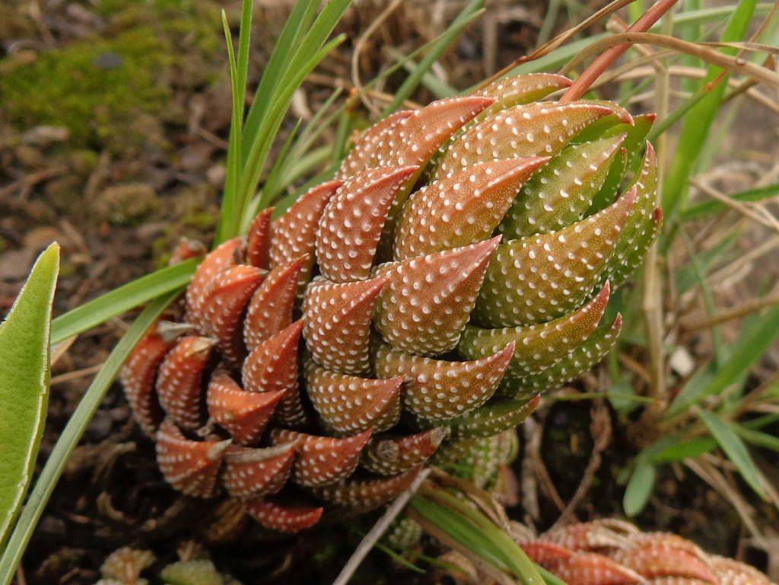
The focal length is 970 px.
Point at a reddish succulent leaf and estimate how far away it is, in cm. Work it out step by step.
Pixel: (519, 134)
Edge pixels: (439, 161), (612, 107)
Apparent span = sqrt((612 - 439)^2 + (161 - 107)^2) = 181 px
Physical span: about 2.7 cm
Depth = focal length * physical span / apparent span = 970 * 2.7 / 181 = 14.5 cm
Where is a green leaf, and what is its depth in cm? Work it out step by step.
Pixel: (123, 298)
Edge pixels: (52, 333), (199, 261)
Apparent span = sqrt((199 - 52)^2 + (333 - 261)^2) = 164 px
Physical span: about 3.0 cm
Depth = focal length * physical span / apparent span = 970 * 3.0 / 164 = 17.7 cm
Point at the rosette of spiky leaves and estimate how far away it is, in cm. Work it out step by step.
Pixel: (399, 304)
Edge pixels: (165, 472), (648, 129)
Apparent span = sqrt((648 - 165)^2 + (472 - 129)^2) = 592 px
Physical span: about 9.5 cm
Depth = focal length * physical span / apparent span = 970 * 9.5 / 592 = 15.6 cm
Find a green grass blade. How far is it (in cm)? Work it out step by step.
Pixel: (233, 142)
Edge pixels: (226, 238), (245, 2)
Apparent span = sqrt((245 - 226)^2 + (238 - 2)^2) = 237 px
Physical span: about 4.5 cm
Depth = focal length * physical span / apparent span = 970 * 4.5 / 237 = 18.4 cm
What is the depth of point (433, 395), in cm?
15.3
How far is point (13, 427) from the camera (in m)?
0.146
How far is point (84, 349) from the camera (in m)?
0.216
